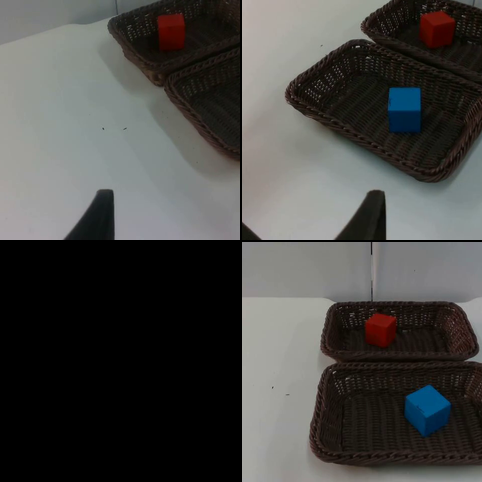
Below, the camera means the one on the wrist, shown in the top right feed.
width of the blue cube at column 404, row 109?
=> 1.9 inches
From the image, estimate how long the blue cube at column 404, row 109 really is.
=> 2.8 inches
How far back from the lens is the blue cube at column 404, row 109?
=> 17.8 inches
